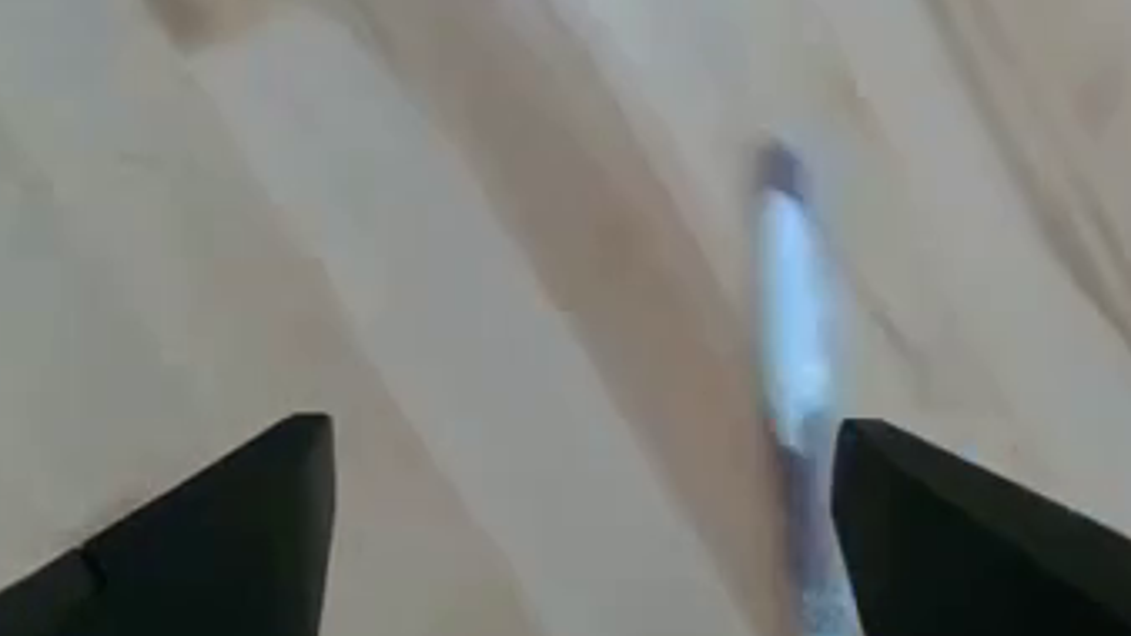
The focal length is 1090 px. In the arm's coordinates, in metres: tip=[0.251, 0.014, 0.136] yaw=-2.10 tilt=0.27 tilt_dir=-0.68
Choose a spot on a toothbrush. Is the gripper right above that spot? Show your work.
Toothbrush: pixel (804, 292)
Spot straight below the gripper: (502, 296)
Error right in the picture ≈ 0.071 m
Error up in the picture ≈ 0.001 m
Picture right, in the arm's axes = (cos(yaw), sin(yaw)) = (cos(-2.10), sin(-2.10)) = (-0.505, -0.863)
Picture up, in the arm's axes = (-sin(yaw), cos(yaw)) = (0.863, -0.505)
Move = error right * picture right + error up * picture up = 0.071 * (-0.505, -0.863) + 0.001 * (0.863, -0.505) = (-0.035, -0.062) m
Goal = tip + move = (0.251, 0.014) + (-0.035, -0.062) = (0.216, -0.048) m
Distance to move = sqrt((-0.035)^2 + (-0.062)^2) = 0.071 m
Lined up (within 0.02 m)? 0.071 >= 0.02, so no
